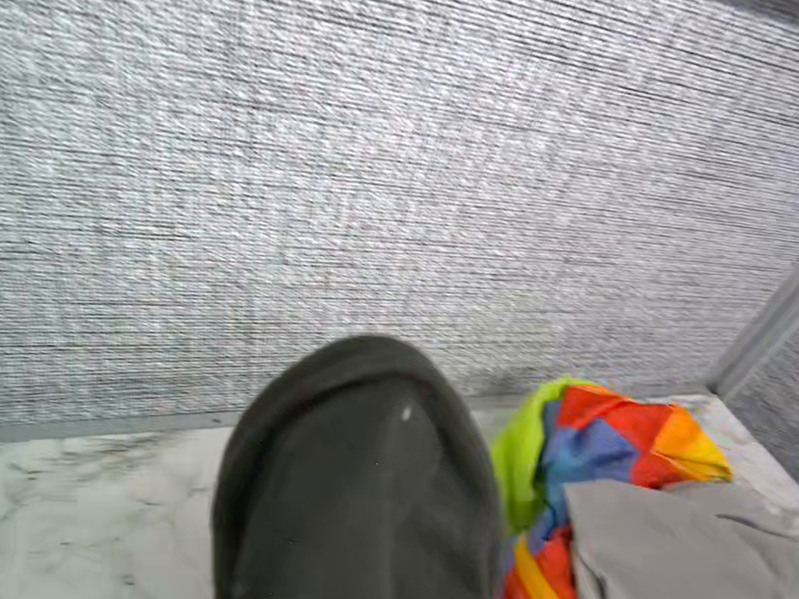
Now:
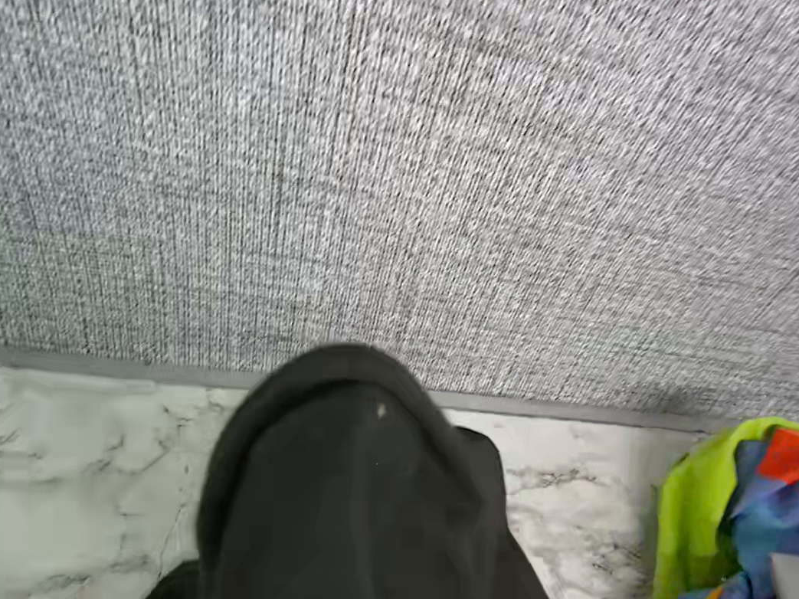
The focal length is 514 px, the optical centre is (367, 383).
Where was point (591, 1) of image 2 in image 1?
[337, 64]
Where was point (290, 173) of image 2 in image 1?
[109, 226]
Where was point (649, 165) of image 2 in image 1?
[423, 188]
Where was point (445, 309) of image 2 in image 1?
[284, 331]
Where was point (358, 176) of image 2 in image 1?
[174, 222]
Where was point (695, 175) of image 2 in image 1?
[462, 192]
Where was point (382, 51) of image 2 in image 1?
[171, 115]
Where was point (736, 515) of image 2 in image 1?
[546, 463]
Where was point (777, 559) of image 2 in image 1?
[568, 487]
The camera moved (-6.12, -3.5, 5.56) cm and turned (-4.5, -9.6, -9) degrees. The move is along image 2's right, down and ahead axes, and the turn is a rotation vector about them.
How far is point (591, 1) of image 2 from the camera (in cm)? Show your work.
Same point in image 1: (337, 64)
Lens distortion: small, but non-square pixels can throw off triangulation
Depth by eye ≈ 32.7 cm
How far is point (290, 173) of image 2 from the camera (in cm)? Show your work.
Same point in image 1: (109, 226)
Lens distortion: small, but non-square pixels can throw off triangulation
Depth by eye ≈ 40.2 cm
